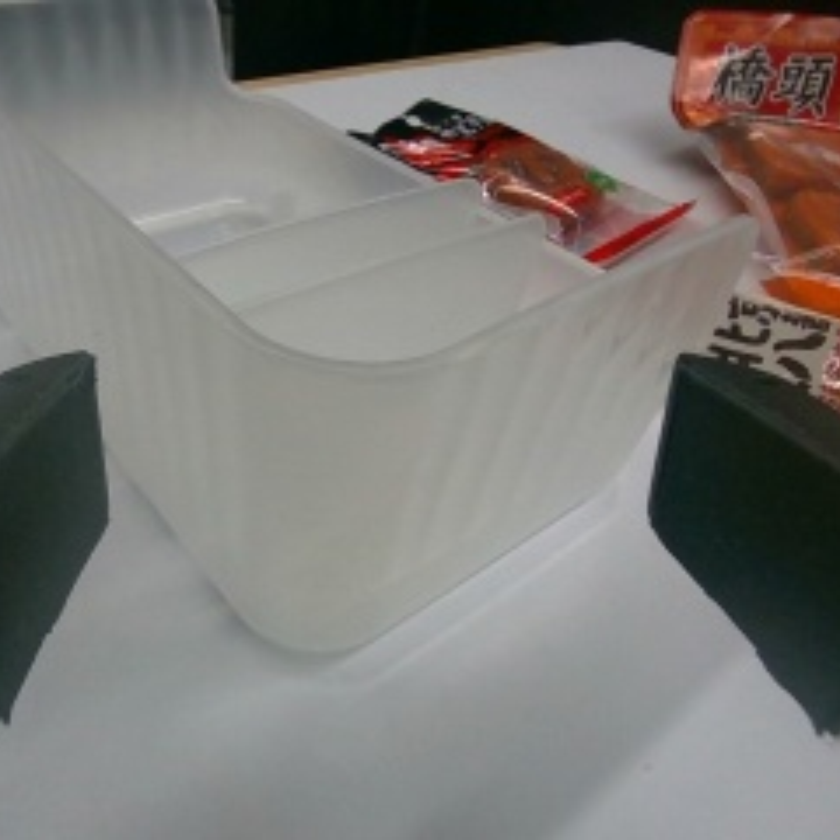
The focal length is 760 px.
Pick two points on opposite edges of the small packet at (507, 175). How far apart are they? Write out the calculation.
Real size ≈ 14.8 cm
Edges: (386, 123), (650, 237)
Size in the image = √((650 - 386)² + (237 - 123)²) = 288 px
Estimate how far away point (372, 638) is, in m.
0.178
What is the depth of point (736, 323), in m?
0.284
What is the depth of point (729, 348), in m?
0.280
